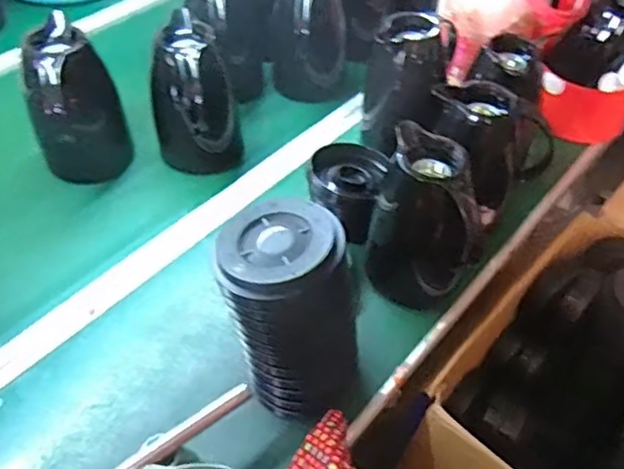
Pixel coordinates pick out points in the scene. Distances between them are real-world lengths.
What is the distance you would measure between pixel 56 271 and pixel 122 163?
21.6cm

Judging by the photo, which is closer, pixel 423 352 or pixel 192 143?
pixel 423 352

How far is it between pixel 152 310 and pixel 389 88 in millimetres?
452

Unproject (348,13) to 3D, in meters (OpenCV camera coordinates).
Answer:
(0.065, -0.390, 1.097)

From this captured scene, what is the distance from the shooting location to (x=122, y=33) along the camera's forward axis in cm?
117.6

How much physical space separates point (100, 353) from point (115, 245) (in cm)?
17.5

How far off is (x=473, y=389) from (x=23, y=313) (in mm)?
611

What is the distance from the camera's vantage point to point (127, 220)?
0.899 meters

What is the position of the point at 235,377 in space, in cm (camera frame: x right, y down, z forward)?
(-8.6, 16.2, 71.1)

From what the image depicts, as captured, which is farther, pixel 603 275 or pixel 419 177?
pixel 603 275

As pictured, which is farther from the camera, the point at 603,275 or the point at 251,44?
the point at 251,44

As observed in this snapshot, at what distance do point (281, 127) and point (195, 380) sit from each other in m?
0.545

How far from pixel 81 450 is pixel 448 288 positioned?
467 mm

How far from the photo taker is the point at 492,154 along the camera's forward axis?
77.1cm

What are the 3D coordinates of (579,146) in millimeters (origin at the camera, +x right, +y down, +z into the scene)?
(444, -145, 1006)

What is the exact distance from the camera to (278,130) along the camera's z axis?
111.9 cm

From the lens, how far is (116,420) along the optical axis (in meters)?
0.687

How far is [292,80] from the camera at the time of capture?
1.051m

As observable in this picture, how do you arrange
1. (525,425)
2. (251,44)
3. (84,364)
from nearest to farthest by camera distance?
1. (84,364)
2. (525,425)
3. (251,44)

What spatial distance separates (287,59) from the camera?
1.024m

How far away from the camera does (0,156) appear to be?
94.8cm

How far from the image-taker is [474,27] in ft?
3.163

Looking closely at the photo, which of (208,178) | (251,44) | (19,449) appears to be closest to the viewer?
(19,449)
